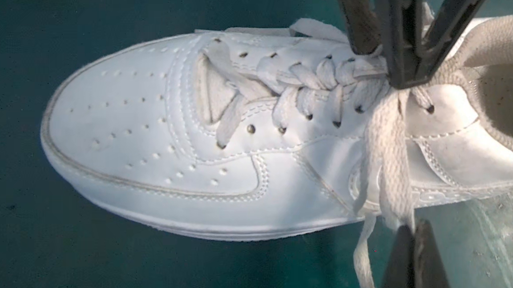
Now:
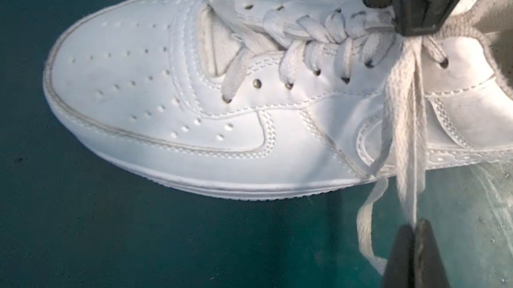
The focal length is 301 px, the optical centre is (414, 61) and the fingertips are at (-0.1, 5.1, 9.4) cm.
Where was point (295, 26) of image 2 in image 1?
[287, 74]
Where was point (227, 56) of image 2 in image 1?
[222, 102]
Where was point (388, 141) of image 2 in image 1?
[365, 185]
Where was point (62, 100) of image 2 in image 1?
[58, 150]
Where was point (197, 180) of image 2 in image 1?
[191, 224]
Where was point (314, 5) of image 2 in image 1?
[306, 50]
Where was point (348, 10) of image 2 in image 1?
[338, 57]
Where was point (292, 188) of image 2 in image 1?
[285, 229]
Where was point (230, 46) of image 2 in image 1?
[225, 93]
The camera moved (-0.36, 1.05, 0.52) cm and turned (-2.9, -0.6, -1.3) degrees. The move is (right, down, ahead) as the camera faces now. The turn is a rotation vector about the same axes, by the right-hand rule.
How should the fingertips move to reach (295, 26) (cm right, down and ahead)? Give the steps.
Same point in image 1: (287, 74)
Lens distortion: small, but non-square pixels can throw off triangulation
Depth ≈ 11.5 cm
Right of the camera = (x - centre x) · depth / focal length = (295 - 414) · 11.5 / 301 = -4.5 cm
Down from the camera = (y - centre y) · depth / focal length = (26 - 61) · 11.5 / 301 = -1.3 cm
From the fingertips = (right, down, depth) - fingertips = (-4.5, -1.3, 11.5) - (-0.1, 5.1, 9.4) = (-4.4, -6.4, 2.1) cm
Between the fingers? no
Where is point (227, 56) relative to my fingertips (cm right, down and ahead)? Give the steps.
Same point in image 1: (222, 102)
Lens distortion: small, but non-square pixels can throw off triangulation
Depth ≈ 12.0 cm
Right of the camera = (x - centre x) · depth / focal length = (227 - 414) · 12.0 / 301 = -7.5 cm
Down from the camera = (y - centre y) · depth / focal length = (56 - 61) · 12.0 / 301 = -0.2 cm
From the fingertips = (right, down, depth) - fingertips = (-7.5, -0.2, 12.0) - (-0.1, 5.1, 9.4) = (-7.4, -5.3, 2.6) cm
Between the fingers? no
